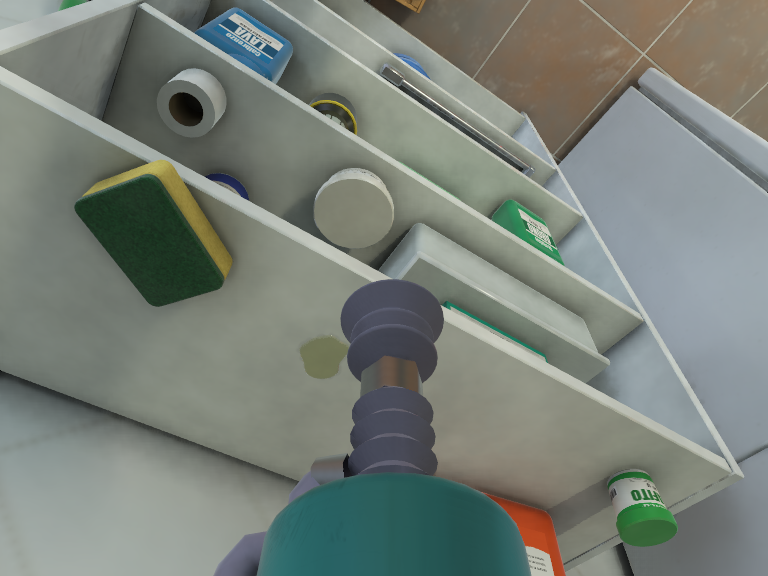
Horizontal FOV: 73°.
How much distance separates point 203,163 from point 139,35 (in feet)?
0.48

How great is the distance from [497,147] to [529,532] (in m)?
0.81

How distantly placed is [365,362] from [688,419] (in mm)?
653

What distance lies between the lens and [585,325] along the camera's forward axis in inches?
28.78

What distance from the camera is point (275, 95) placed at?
0.57 meters

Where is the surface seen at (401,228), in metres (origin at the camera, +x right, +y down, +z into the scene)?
(0.023, -0.077, 0.670)

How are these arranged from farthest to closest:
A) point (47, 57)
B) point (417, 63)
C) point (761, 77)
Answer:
point (761, 77), point (417, 63), point (47, 57)

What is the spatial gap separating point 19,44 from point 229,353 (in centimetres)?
27.7

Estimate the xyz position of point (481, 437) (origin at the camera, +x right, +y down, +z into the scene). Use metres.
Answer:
(0.100, 0.153, 0.528)

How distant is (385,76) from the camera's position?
1.04 meters

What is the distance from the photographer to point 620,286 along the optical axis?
0.83 meters

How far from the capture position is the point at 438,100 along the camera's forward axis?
3.576 feet

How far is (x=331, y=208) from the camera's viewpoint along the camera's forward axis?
0.60 metres

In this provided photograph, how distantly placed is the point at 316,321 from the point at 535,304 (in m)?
0.35

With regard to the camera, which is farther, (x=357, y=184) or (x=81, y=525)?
(x=357, y=184)

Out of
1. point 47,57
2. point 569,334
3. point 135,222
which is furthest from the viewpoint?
point 569,334

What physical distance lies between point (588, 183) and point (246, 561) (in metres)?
1.46

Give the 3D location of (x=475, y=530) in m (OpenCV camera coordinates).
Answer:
(0.012, 0.031, 0.065)

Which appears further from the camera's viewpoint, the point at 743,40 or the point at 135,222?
the point at 743,40

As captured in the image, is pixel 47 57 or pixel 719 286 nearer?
pixel 47 57

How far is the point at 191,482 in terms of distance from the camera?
527 mm

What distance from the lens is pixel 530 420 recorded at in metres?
0.51

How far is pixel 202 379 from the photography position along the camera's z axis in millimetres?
486
